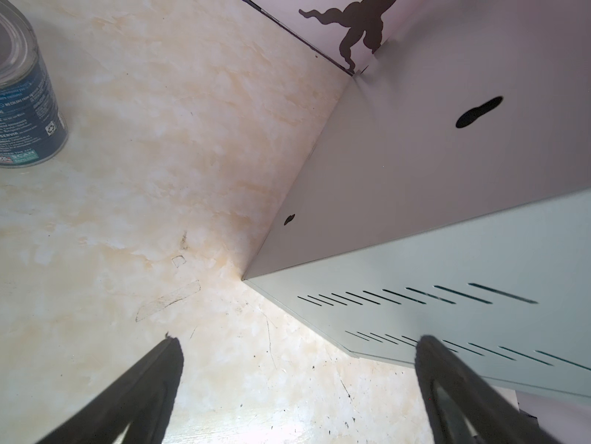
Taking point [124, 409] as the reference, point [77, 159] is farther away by 20 cm.
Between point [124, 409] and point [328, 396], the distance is 35 cm.
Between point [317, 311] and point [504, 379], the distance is 17 cm.
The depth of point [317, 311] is 29 cm.
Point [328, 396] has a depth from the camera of 36 cm.
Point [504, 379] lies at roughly 21 cm from the camera.
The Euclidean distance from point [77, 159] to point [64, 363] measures 19 cm.
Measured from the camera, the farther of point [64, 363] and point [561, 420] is point [561, 420].
